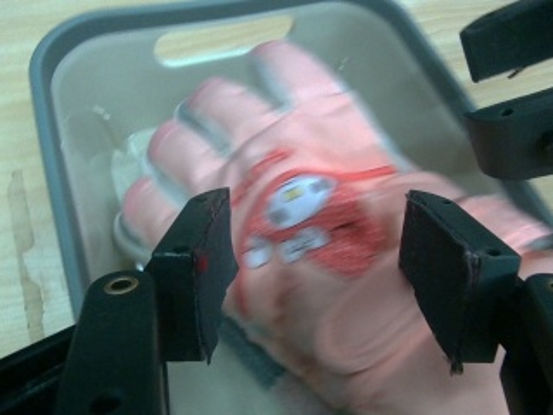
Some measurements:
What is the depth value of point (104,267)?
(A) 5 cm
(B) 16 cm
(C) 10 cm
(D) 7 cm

B

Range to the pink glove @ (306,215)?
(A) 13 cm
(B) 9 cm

A

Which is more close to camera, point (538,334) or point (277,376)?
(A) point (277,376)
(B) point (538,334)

B

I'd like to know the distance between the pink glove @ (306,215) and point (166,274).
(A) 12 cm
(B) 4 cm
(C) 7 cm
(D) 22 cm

C

